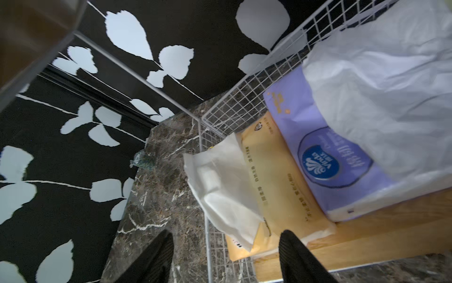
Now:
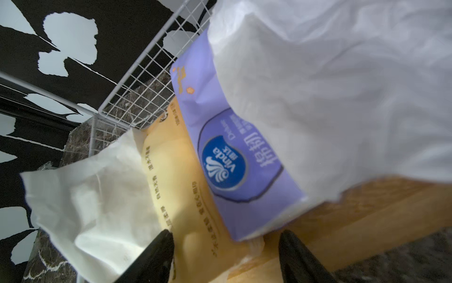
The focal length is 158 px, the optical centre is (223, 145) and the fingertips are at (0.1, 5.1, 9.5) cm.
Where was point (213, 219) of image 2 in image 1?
[306, 199]
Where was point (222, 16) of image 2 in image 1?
[321, 64]
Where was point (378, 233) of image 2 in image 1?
[446, 235]
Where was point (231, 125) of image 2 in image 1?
[327, 139]
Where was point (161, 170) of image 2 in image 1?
[259, 163]
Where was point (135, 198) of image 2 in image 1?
[240, 179]
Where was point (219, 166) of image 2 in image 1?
[317, 164]
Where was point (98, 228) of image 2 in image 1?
[220, 191]
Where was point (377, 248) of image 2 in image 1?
[444, 247]
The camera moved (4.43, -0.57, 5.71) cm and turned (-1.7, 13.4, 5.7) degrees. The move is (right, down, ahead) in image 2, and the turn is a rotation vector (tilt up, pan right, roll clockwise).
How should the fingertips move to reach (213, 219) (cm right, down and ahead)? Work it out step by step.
In image 1: (306, 199)
Lens distortion: small
With the camera's turn undone = (306, 199) rotated by (1.7, -13.4, -5.7) degrees = (267, 183)
Parallax in x = 267 - 213 = 54 px
Pixels from centre = 267 - 223 = 44 px
Depth = (focal length * move right - pixels from centre * move ahead) / parallax = (158 * 4.43 - 44 * 5.71) / 54 = (699.94 - 251.24) / 54 = 448.7 / 54 = 8.3 cm
Right of the camera ≈ -0.5 cm
Down from the camera ≈ 3.6 cm
Offset = (right, down, depth) - fingertips = (-0.5, 3.6, 8.3) - (0.1, 5.1, 9.5) = (-0.6, -1.5, -1.2) cm
Is that point where the fingertips would close? no
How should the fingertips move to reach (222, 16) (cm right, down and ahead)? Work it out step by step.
In image 1: (321, 64)
Lens distortion: small
With the camera's turn undone = (321, 64) rotated by (1.7, -13.4, -5.7) degrees = (269, 60)
Parallax in x = 269 - 222 = 47 px
Pixels from centre = 269 - 223 = 46 px
Depth = (focal length * move right - pixels from centre * move ahead) / parallax = (158 * 4.43 - 46 * 5.71) / 47 = (699.94 - 262.66) / 47 = 437.28 / 47 = 9.3 cm
Right of the camera ≈ -0.1 cm
Down from the camera ≈ -7.0 cm
Offset = (right, down, depth) - fingertips = (-0.1, -7.0, 9.3) - (0.1, 5.1, 9.5) = (-0.2, -12.1, -0.2) cm
Is that point where the fingertips would close? no
